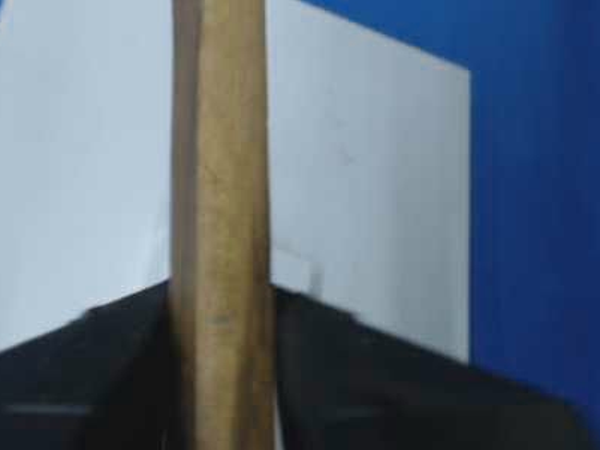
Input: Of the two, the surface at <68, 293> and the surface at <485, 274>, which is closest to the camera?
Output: the surface at <68, 293>
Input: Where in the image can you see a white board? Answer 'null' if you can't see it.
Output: <44, 180>
